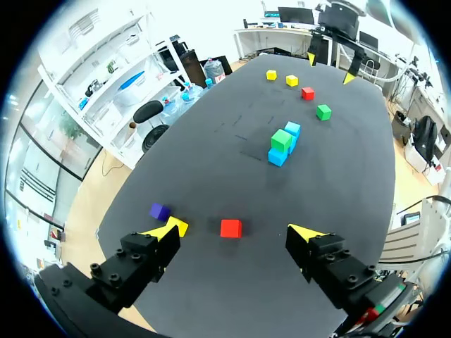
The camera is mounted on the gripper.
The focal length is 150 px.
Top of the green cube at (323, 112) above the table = 0.031 m
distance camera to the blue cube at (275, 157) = 0.281 m
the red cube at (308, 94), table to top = 0.031 m
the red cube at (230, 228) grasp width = 0.034 m
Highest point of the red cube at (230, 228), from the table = 0.030 m
